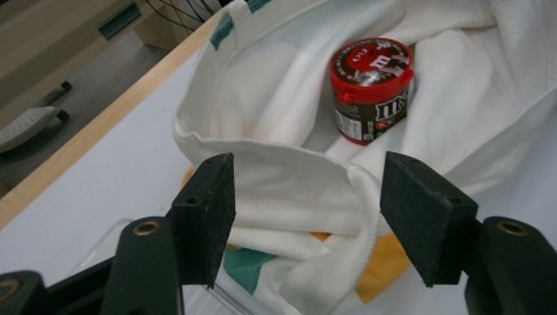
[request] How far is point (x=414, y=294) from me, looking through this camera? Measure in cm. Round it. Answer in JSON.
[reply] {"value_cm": 19}
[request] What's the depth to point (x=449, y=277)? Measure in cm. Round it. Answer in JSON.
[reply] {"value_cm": 7}
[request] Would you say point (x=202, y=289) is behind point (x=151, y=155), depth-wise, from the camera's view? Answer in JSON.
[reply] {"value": false}
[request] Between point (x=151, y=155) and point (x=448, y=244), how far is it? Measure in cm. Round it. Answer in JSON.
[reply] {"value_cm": 34}
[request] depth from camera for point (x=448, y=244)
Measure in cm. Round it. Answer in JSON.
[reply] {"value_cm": 7}
